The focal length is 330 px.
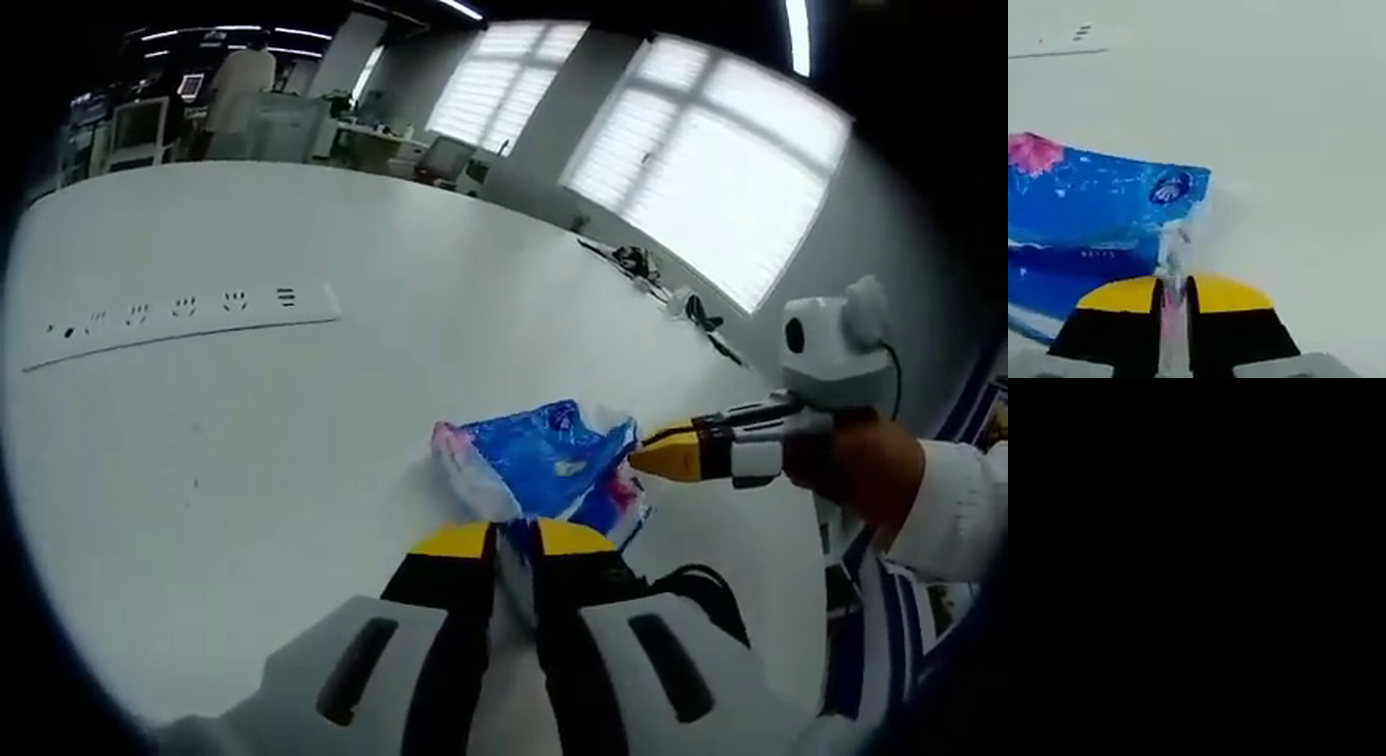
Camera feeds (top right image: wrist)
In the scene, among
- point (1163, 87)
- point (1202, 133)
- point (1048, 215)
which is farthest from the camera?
point (1163, 87)

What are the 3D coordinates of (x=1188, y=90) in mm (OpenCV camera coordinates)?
(-6, -68, 224)

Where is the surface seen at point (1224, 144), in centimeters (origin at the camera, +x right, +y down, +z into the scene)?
(1.6, -2.6, 19.5)

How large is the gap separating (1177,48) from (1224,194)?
0.14m

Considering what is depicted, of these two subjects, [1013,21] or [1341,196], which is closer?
[1341,196]

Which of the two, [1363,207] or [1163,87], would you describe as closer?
[1363,207]

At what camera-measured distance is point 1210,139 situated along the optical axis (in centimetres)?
19.9

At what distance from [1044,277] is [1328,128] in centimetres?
17.6

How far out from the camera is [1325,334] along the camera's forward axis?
0.13 m

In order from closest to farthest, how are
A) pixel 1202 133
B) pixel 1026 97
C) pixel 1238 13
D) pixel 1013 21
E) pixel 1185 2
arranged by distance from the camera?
1. pixel 1202 133
2. pixel 1026 97
3. pixel 1238 13
4. pixel 1185 2
5. pixel 1013 21

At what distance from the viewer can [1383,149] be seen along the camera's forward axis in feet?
0.58

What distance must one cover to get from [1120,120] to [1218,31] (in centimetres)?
12.1

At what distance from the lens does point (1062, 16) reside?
32.8cm

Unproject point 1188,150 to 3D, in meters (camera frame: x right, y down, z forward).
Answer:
(-0.005, -0.023, 0.196)

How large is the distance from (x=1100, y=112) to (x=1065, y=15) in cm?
19.9

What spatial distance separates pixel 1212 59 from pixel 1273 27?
0.07 meters

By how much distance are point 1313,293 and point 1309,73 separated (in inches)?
5.97

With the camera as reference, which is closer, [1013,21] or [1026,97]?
[1026,97]

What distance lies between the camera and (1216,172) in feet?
0.61

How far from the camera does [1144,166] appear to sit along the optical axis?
16.4cm

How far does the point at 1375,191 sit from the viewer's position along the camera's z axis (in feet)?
0.54

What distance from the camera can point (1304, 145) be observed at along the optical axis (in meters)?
0.19

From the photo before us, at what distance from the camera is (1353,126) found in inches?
7.41
